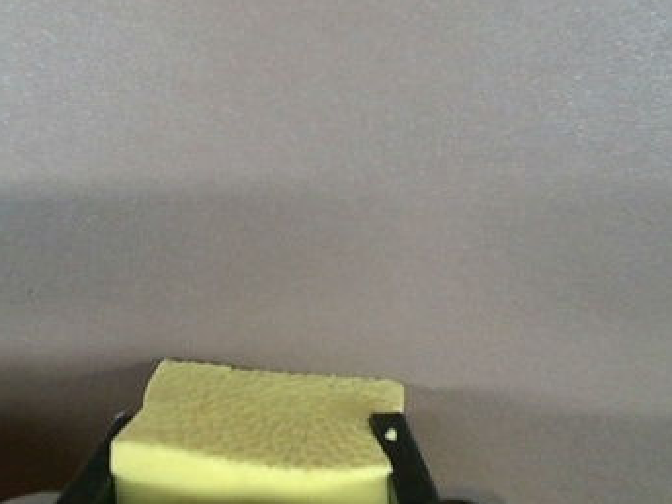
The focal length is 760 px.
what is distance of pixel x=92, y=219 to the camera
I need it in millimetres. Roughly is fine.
190
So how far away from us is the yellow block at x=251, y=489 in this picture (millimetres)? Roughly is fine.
132
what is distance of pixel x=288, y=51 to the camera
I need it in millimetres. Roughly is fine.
180
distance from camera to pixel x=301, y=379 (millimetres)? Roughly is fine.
182
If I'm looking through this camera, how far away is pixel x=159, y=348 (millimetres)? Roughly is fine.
194
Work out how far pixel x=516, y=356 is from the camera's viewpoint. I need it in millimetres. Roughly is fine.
188
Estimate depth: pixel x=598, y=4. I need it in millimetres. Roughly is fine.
174
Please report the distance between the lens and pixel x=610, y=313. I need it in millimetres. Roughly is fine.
185
